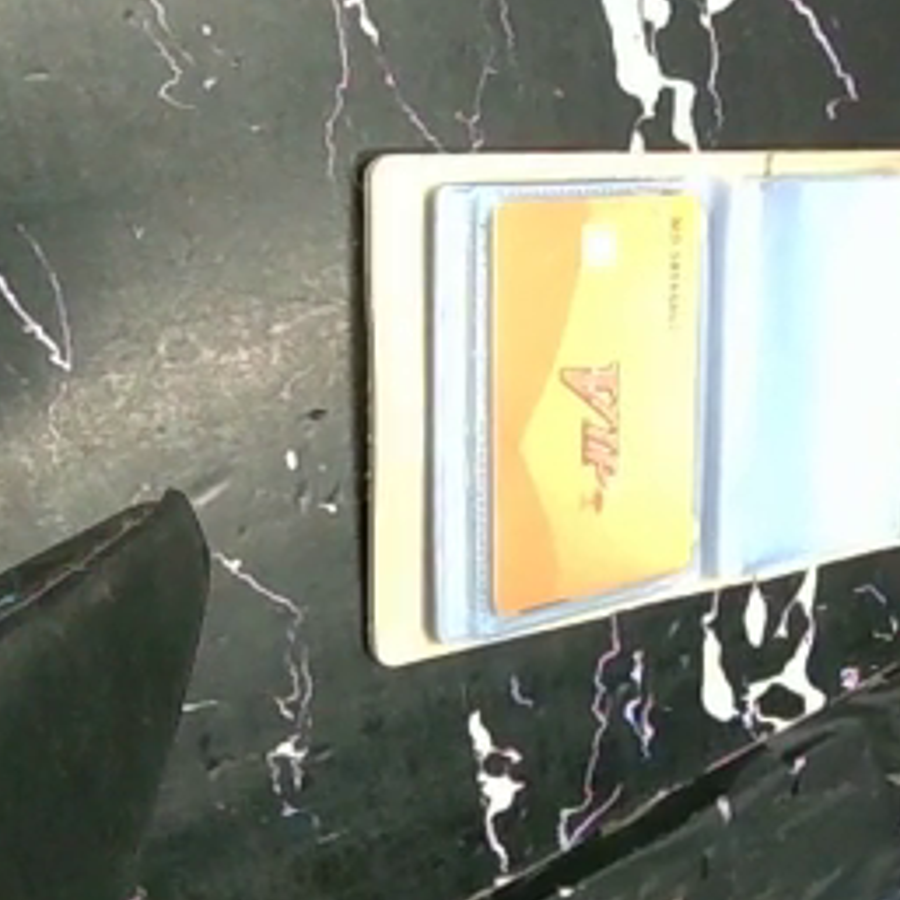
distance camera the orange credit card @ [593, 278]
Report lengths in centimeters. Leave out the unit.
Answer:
28.7
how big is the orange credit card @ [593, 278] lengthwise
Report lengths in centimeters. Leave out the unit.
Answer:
8.6
